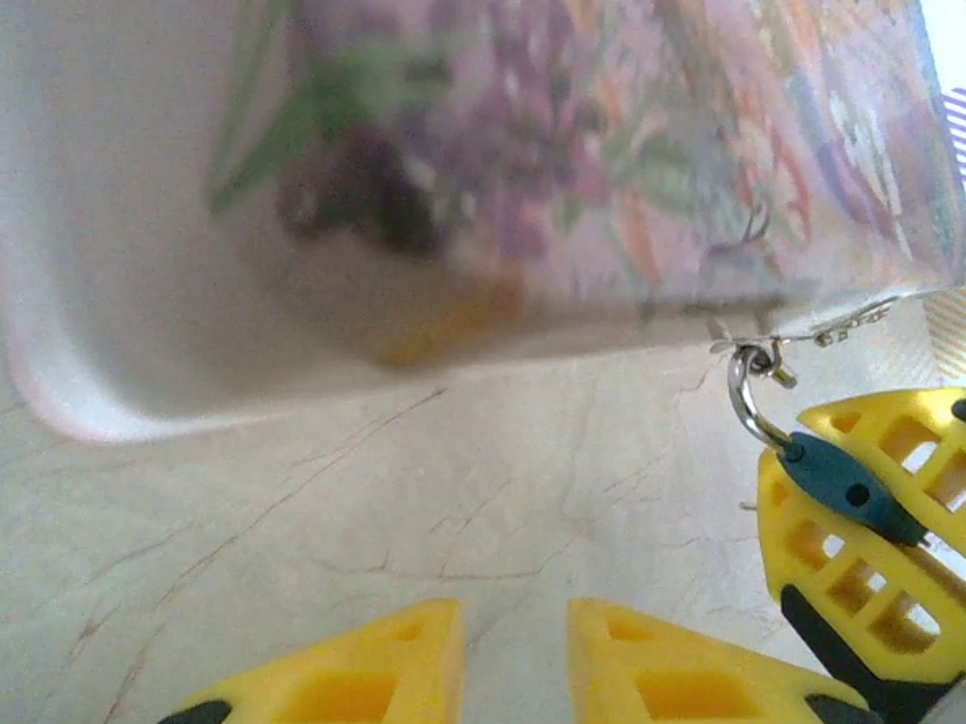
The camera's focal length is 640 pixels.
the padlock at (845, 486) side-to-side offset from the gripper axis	right by 6.7 centimetres
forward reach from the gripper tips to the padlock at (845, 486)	3.8 centimetres
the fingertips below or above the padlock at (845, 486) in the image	below
